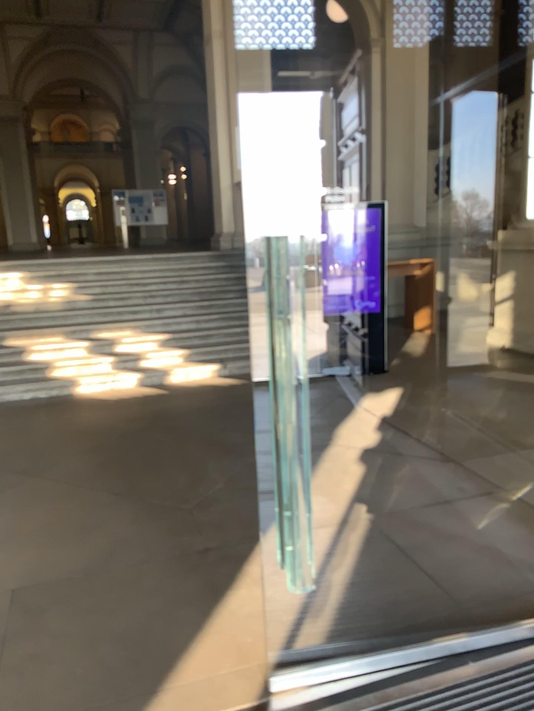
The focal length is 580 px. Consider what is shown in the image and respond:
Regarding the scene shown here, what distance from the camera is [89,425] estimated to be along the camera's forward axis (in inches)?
189

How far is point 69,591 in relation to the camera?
2572 mm

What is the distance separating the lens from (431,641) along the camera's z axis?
7.14 ft

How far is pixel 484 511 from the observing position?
124 inches

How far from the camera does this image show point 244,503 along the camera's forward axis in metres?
3.37

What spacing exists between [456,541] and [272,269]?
1.84 meters

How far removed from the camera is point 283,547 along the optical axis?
2.81m

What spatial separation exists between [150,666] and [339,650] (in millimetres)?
690

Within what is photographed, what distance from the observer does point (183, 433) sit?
180 inches

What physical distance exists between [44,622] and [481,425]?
11.2 feet

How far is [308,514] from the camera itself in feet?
10.4

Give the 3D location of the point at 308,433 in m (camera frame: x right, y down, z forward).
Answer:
(0.33, 0.67, 4.52)

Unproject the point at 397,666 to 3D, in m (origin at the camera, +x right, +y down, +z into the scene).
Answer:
(0.47, 1.13, 2.05)

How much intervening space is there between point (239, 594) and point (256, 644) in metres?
0.32

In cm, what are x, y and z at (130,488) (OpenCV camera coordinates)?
(-84, 88, 362)

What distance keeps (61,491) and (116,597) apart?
4.15 feet

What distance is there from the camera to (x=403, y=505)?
3252 mm

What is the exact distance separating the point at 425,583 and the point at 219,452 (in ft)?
6.37
